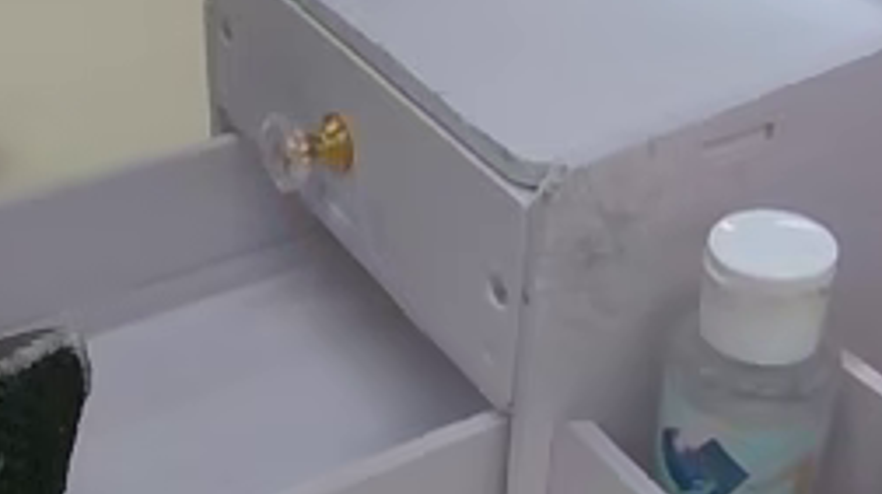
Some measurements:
Set the gripper width for the bottle cap at column 768, row 257: how wide is it?
Answer: About 2.1 cm across.
Find the distance between the white-capped translucent bottle at column 747, row 404 and the camera.
Answer: Its depth is about 24.9 cm.
